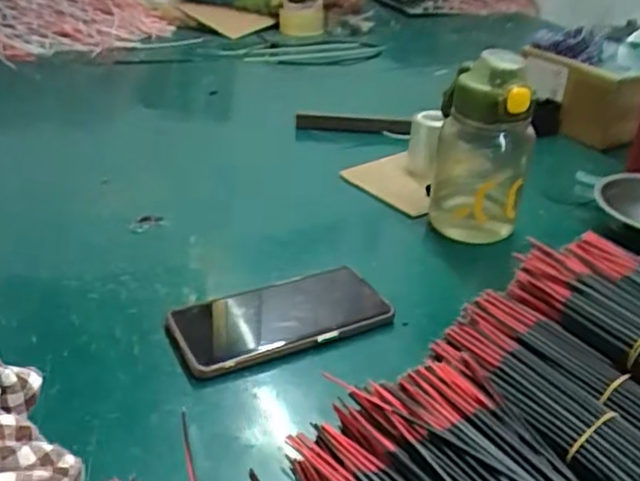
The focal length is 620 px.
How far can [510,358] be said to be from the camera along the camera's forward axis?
0.413m

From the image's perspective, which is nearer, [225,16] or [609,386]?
[609,386]

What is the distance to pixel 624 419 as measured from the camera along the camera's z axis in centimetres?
36.5

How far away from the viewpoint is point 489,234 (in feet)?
2.022

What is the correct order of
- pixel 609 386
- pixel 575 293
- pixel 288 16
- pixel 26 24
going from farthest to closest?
pixel 288 16 → pixel 26 24 → pixel 575 293 → pixel 609 386

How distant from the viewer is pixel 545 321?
0.445 m

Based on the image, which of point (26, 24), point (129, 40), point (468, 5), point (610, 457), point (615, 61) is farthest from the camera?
point (468, 5)

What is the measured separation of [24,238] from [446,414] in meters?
1.140

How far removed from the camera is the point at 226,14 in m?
1.329

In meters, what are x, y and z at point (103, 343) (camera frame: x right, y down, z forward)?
(-0.156, 0.075, 0.446)

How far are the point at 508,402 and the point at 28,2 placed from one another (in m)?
1.034

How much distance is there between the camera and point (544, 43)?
858 millimetres

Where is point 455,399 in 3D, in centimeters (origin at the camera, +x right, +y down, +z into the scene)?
(8.3, 9.8, 37.8)

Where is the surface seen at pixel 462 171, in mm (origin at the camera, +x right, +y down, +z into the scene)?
(143, -69, 618)

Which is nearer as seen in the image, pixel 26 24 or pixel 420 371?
pixel 420 371

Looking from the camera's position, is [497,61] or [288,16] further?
[288,16]

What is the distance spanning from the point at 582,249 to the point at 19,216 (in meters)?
1.129

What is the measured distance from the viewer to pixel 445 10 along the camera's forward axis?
1521mm

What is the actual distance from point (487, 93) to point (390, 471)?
1.110ft

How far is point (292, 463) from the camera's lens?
36.4cm

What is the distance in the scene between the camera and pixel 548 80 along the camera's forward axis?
842 mm

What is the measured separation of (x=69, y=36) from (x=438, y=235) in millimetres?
805

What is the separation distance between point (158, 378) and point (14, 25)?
0.896m
